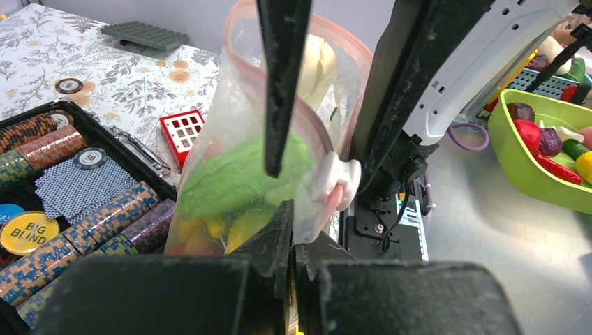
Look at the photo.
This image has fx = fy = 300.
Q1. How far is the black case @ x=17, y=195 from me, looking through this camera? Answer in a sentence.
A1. Its depth is about 37.0 centimeters.

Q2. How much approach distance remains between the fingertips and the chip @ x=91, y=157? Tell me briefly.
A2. The chip @ x=91, y=157: 19.5 centimeters.

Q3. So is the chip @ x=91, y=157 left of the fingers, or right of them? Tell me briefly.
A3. Left, that's it.

